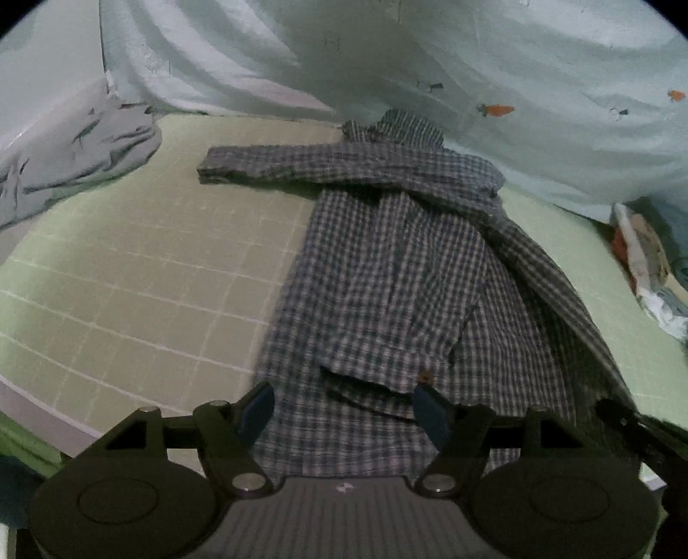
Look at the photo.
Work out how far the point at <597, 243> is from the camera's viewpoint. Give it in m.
~0.576 m

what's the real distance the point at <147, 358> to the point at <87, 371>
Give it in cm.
~5.9 cm

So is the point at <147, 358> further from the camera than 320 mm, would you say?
No

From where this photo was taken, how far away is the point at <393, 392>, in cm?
~23.5 cm

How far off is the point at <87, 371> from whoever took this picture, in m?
~0.192 m

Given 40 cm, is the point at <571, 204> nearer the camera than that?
No

